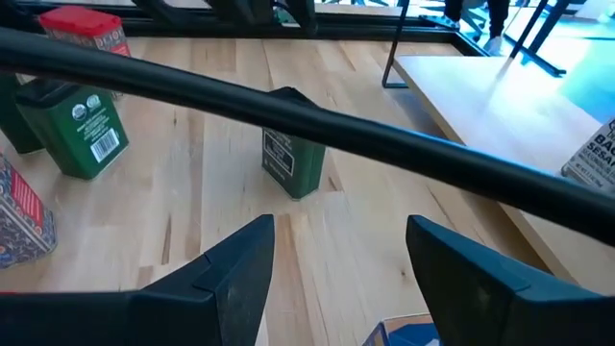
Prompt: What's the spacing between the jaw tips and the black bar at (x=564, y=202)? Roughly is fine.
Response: The black bar at (x=564, y=202) is located 71 mm from the end effector's fingertips.

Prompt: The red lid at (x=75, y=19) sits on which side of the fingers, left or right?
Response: The lateral correction needed for the red lid at (x=75, y=19) is to the left.

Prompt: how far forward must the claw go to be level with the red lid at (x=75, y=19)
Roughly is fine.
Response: Depth-wise, along the approach, the red lid at (x=75, y=19) lies in front of the fingers by 247 mm.

